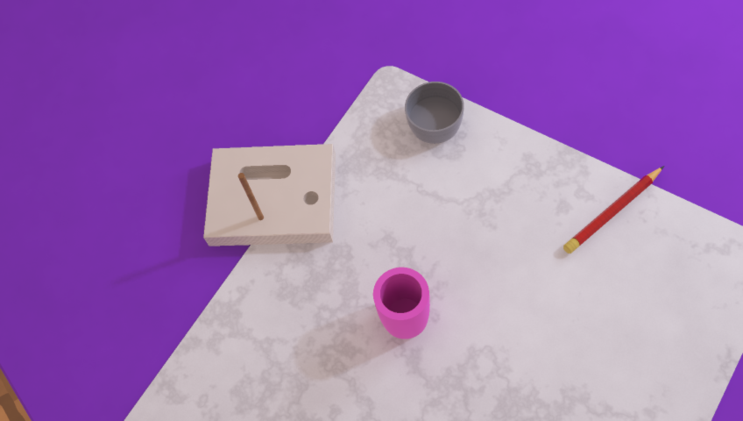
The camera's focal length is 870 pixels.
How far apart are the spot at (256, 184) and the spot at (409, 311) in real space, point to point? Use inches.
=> 6.2 in
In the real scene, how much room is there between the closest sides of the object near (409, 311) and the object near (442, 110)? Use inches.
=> 4.5 in
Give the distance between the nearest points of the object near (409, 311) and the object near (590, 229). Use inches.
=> 3.9 in
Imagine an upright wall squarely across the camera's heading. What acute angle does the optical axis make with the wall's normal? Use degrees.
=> 63°
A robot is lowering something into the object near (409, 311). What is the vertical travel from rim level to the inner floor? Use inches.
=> 1.6 in
